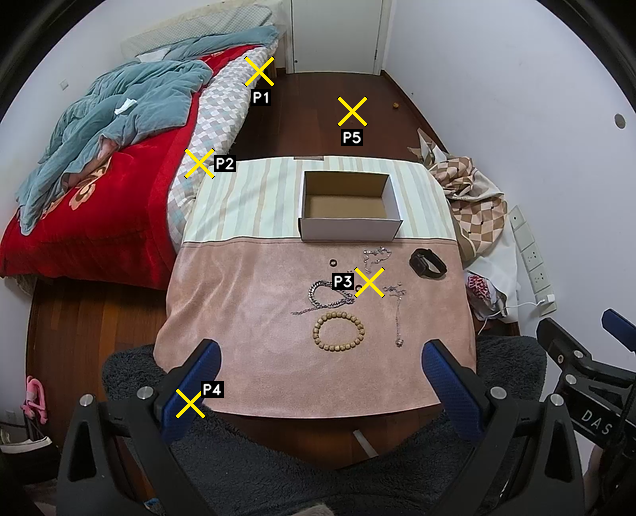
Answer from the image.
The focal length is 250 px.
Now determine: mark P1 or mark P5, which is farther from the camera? Mark P5.
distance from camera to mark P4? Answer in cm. 7.5 centimetres.
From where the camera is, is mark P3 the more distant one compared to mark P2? No.
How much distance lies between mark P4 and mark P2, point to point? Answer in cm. 63.8 centimetres.
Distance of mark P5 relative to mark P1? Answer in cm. 74.0 centimetres.
